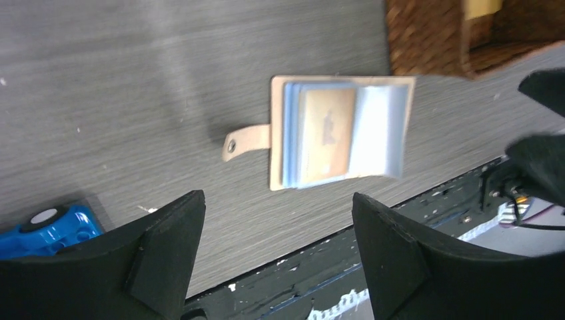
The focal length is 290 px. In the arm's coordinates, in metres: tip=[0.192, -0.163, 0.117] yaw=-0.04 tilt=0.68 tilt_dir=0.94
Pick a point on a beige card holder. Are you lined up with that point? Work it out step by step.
Beige card holder: pixel (260, 137)
Where the gripper would land if it went straight down: (232, 153)
Gap right in the image ≈ 0.030 m
Gap up in the image ≈ 0.006 m
Image right, in the arm's axes = (cos(yaw), sin(yaw)) = (cos(-0.04), sin(-0.04)) = (0.999, -0.040)
Image up, in the arm's axes = (-sin(yaw), cos(yaw)) = (0.040, 0.999)
Move = gap right · image right + gap up · image up = 0.030 · (0.999, -0.040) + 0.006 · (0.040, 0.999) = (0.030, 0.005) m
New position = tip + move = (0.192, -0.163) + (0.030, 0.005) = (0.222, -0.158) m
Length of the move = √(0.030² + 0.005²) = 0.030 m
Lined up (within 0.02 m)? 0.030 ≥ 0.02, so no
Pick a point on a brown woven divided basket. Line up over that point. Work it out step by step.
Brown woven divided basket: pixel (444, 45)
Where the gripper would land if it went straight down: (232, 153)
Gap right in the image ≈ 0.161 m
Gap up in the image ≈ 0.081 m
Image right, in the arm's axes = (cos(yaw), sin(yaw)) = (cos(-0.04), sin(-0.04)) = (0.999, -0.040)
Image up, in the arm's axes = (-sin(yaw), cos(yaw)) = (0.040, 0.999)
Move = gap right · image right + gap up · image up = 0.161 · (0.999, -0.040) + 0.081 · (0.040, 0.999) = (0.164, 0.074) m
New position = tip + move = (0.192, -0.163) + (0.164, 0.074) = (0.356, -0.089) m
Length of the move = √(0.164² + 0.074²) = 0.180 m
Lined up before the move (within 0.02 m)? 0.180 ≥ 0.02, so no
